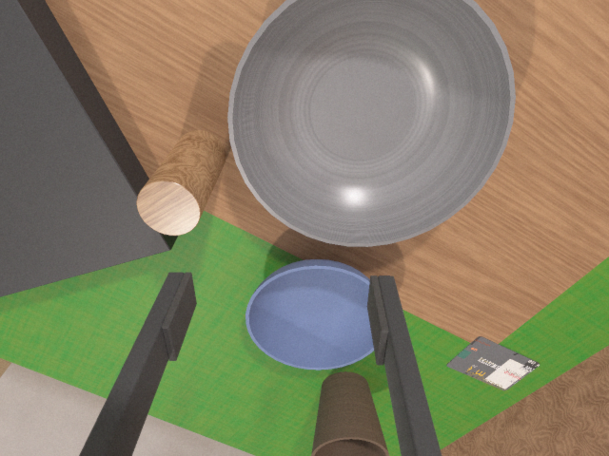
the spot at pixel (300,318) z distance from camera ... 416 millimeters.
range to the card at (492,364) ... 452 millimeters.
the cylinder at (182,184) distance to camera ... 246 millimeters.
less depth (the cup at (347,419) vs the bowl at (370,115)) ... The bowl.
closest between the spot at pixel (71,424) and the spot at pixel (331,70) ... The spot at pixel (331,70).
